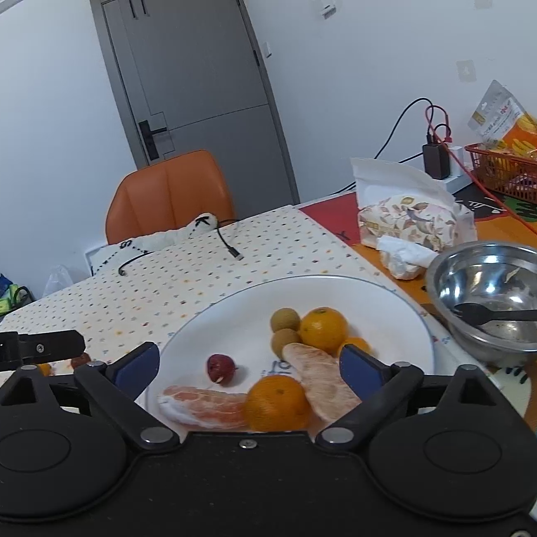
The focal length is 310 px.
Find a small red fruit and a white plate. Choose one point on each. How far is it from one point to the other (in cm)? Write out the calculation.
Small red fruit: at (221, 368), depth ≈ 23.0 cm
White plate: at (396, 305), depth ≈ 21.7 cm
Gap across the image ≈ 14.3 cm
Depth gap = 23.0 - 21.7 = 1.3 cm
Straight-line distance = √(gap across the image² + depth gap²) = √(14.3² + 1.3²) = 14.4 cm
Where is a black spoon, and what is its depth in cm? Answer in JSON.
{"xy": [507, 316], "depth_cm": 18.3}
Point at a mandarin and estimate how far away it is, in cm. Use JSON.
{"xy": [276, 403], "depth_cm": 16.8}
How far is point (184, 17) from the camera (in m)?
1.30
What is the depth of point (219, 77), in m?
1.51
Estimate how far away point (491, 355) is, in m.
0.16
